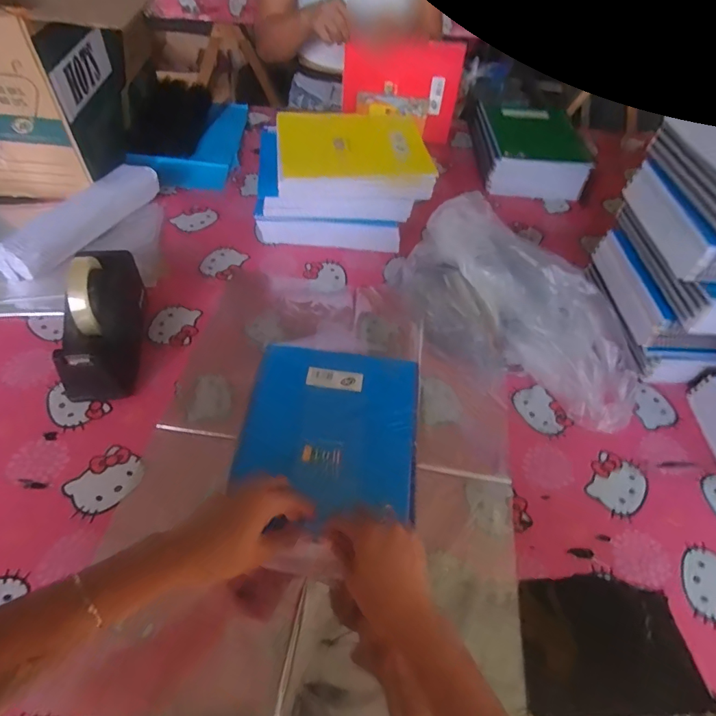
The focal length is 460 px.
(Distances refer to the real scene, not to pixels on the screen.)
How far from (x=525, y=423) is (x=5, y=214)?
979 mm

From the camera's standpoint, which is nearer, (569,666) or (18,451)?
(569,666)

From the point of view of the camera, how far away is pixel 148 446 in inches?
22.93

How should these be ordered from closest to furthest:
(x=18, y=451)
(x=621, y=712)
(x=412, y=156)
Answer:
(x=621, y=712) → (x=18, y=451) → (x=412, y=156)

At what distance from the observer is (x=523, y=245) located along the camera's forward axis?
628 mm

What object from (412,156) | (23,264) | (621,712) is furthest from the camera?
(412,156)

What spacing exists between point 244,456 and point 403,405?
20.5 cm

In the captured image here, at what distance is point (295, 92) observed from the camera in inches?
48.81

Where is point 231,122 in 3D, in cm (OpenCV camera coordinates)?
(-30.6, -56.8, 110.7)

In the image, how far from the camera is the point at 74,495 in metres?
0.537

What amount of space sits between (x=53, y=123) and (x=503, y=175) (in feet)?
2.795

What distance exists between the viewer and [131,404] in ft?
2.020

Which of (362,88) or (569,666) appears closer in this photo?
(569,666)

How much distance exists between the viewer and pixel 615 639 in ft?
1.600

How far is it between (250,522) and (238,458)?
112 millimetres

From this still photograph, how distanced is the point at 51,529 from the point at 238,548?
0.870 ft

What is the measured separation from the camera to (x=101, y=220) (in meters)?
0.804

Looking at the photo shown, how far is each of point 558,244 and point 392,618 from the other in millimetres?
793

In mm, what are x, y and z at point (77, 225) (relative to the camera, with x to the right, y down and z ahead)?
(-467, -220, 762)

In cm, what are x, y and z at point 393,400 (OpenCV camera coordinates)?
(4.6, 5.5, 58.5)

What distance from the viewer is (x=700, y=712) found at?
45.5cm

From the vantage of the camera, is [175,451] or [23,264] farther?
[23,264]

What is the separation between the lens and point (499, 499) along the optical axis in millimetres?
572
